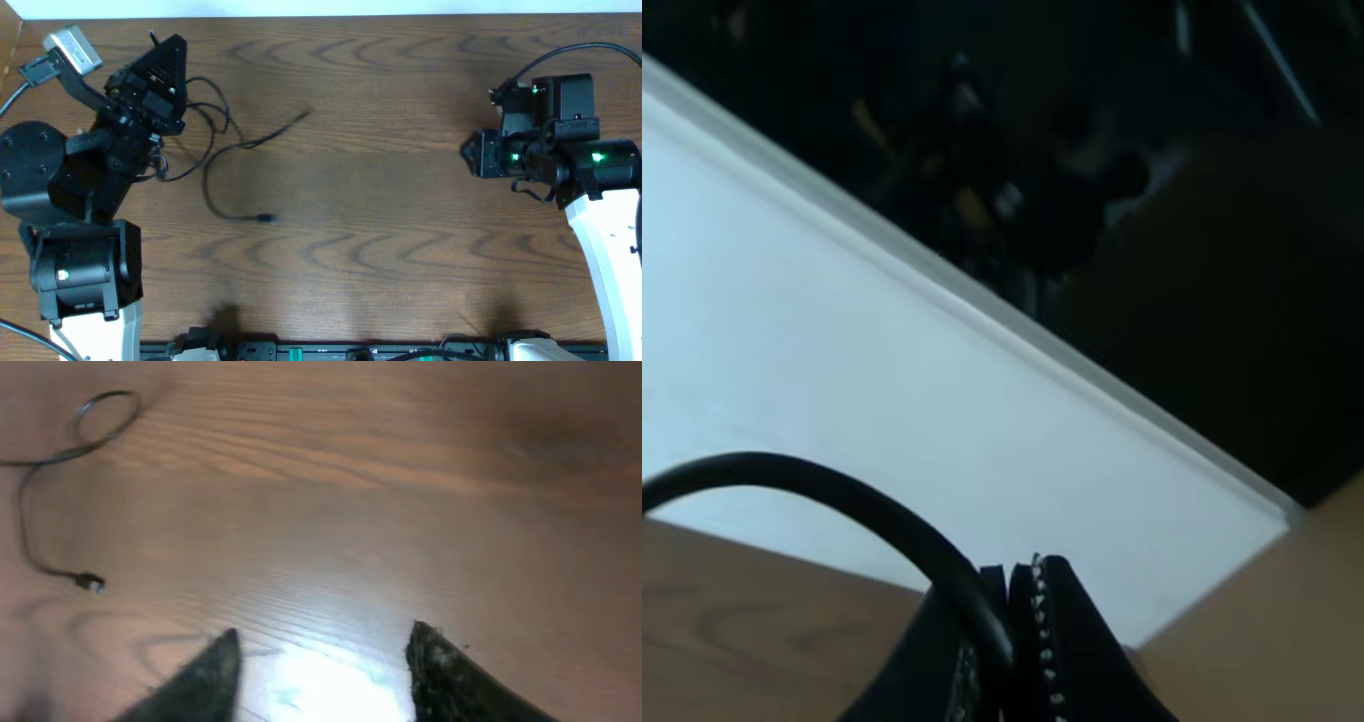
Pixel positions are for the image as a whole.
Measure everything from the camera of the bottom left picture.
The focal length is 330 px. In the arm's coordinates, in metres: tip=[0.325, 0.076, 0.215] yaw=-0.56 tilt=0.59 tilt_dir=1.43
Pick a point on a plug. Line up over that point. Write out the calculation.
Plug: at (90, 584)
Going straight down, the gripper lands at: (380, 600)
Error right in the picture ≈ -0.366 m
Error up in the picture ≈ 0.009 m
Picture right, in the arm's axes = (cos(yaw), sin(yaw)) = (cos(-0.56), sin(-0.56)) = (0.847, -0.531)
Picture up, in the arm's axes = (-sin(yaw), cos(yaw)) = (0.531, 0.847)
Move = error right * picture right + error up * picture up = -0.366 * (0.847, -0.531) + 0.009 * (0.531, 0.847) = (-0.305, 0.202) m
Goal = tip + move = (0.325, 0.076) + (-0.305, 0.202) = (0.020, 0.278) m
Distance to move = sqrt((-0.305)^2 + 0.202^2) = 0.366 m
Lined up to begin with (within 0.02 m)? 0.366 >= 0.02, so no
